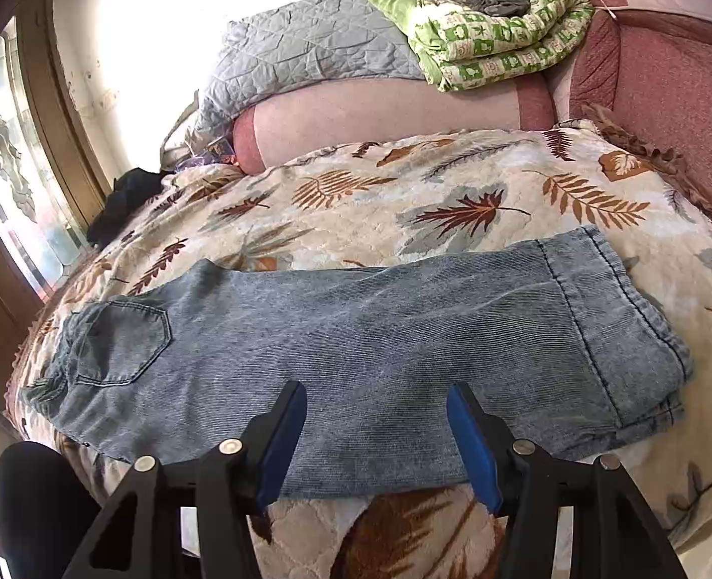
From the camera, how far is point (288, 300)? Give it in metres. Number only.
0.265
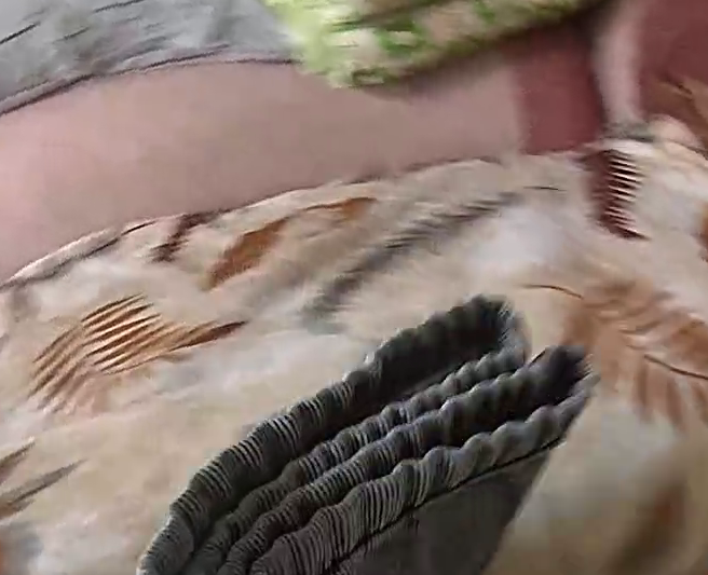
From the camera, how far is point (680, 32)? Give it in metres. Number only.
0.637
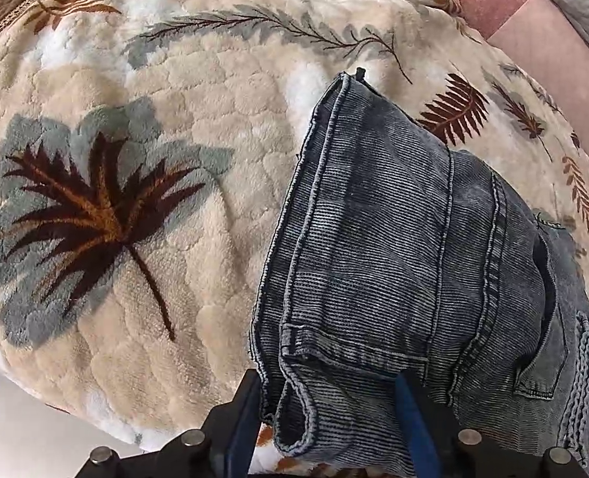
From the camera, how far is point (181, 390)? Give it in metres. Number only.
0.122
